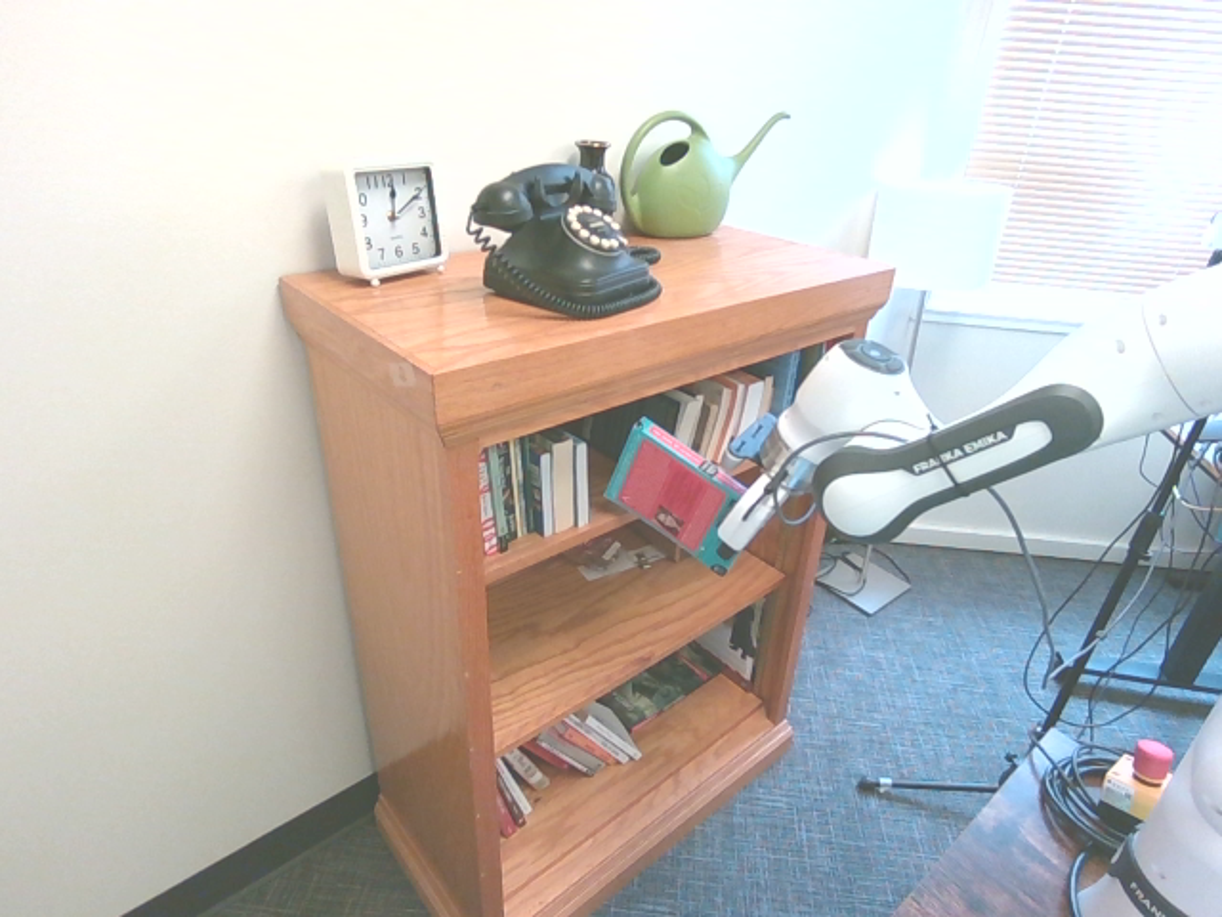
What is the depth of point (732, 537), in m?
0.873
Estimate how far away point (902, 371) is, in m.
0.770
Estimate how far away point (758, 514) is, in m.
0.846
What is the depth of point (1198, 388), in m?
0.580
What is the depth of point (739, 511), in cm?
85.5
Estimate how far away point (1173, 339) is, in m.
0.580
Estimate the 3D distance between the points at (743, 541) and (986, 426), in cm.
30.2
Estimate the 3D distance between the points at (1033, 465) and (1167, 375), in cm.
11.2
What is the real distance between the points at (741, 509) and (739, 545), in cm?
4.6
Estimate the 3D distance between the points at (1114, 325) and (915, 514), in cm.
21.8
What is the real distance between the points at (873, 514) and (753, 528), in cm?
16.6
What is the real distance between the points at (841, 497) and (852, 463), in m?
0.034
